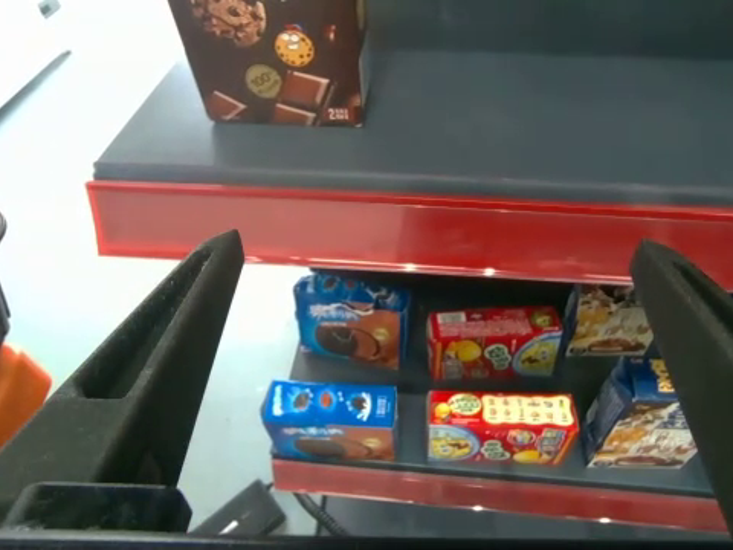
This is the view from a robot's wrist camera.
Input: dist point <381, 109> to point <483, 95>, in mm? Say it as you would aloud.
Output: Sixty-one millimetres
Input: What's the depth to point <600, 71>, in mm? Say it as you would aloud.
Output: Three hundred two millimetres
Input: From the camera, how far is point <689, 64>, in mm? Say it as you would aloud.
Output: Three hundred two millimetres
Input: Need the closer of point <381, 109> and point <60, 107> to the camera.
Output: Point <381, 109>
